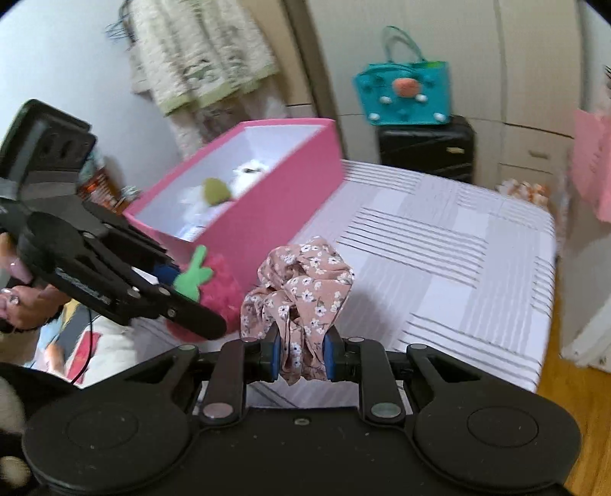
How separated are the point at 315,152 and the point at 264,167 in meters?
0.207

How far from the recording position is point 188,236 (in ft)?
1.505

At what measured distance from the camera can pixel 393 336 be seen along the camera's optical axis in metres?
0.258

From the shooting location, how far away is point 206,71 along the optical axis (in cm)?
85.1

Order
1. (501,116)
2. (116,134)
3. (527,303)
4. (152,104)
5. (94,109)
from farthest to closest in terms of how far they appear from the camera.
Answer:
(152,104) → (116,134) → (94,109) → (501,116) → (527,303)

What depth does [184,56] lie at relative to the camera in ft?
2.538

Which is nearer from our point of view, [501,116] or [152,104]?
[501,116]

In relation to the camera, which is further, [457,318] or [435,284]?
[435,284]

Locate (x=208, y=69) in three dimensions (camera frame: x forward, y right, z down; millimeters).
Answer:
(852, -350, -739)

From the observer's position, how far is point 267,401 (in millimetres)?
244

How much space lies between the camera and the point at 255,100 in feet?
3.848

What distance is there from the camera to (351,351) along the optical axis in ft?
0.330

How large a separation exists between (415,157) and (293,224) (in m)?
0.700

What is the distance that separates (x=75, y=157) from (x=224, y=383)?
208 mm

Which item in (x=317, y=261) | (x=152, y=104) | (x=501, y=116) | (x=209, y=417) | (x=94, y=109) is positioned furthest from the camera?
(x=152, y=104)

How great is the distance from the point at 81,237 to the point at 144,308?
2.69 inches

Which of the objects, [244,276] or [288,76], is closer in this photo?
[244,276]

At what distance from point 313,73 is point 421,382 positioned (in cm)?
122.7

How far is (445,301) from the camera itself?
26.6 cm

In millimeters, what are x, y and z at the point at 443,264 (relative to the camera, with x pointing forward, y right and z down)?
(297, 163, 0)

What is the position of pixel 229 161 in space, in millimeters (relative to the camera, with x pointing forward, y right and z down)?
(494, -133, -191)

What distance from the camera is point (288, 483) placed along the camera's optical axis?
38 millimetres

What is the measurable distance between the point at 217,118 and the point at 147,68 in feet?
2.309
